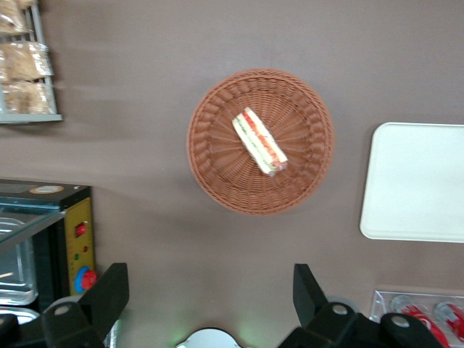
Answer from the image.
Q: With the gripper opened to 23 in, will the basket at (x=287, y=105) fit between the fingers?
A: Yes.
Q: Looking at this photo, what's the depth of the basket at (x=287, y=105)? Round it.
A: 23 in, roughly.
